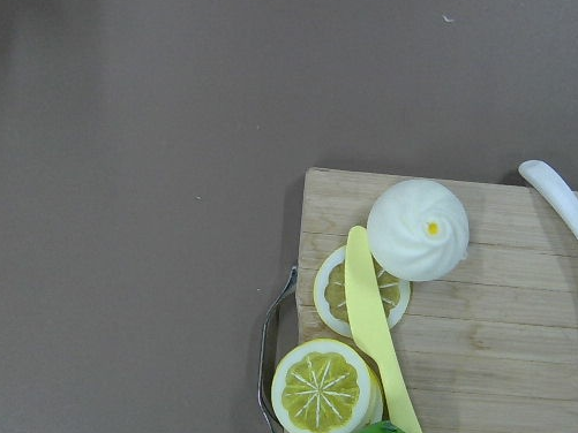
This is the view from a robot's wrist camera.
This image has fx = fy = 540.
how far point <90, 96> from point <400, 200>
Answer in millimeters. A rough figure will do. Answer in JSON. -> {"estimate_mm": 199}
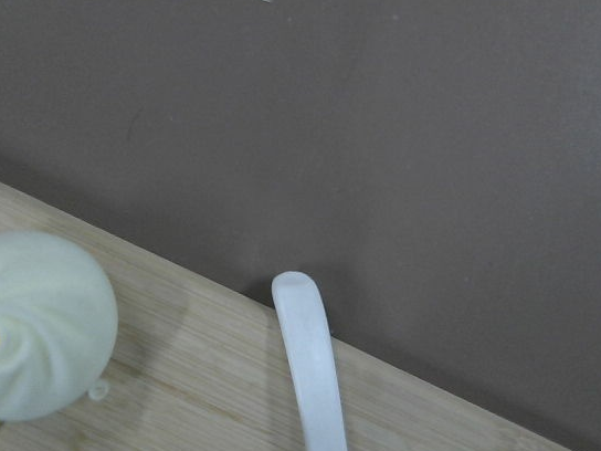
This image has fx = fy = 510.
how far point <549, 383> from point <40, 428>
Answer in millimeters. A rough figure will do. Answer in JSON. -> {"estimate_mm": 188}
